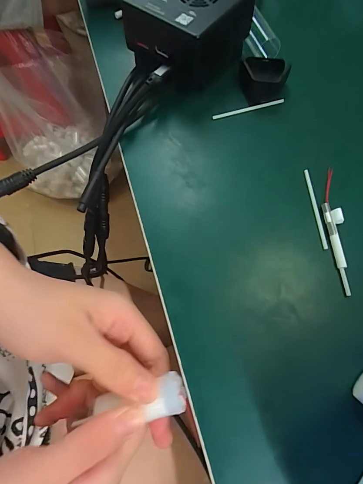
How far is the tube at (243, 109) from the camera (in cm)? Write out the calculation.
Opposite edges: (212, 118), (284, 100)
True size ≈ 6.0 cm
Size in the image = √((284 - 212)² + (118 - 100)²) = 74 px
Focal length ≈ 290 px
Distance = focal length × true size / size in the image = 290 × 6.0 / 74 = 23.5 cm
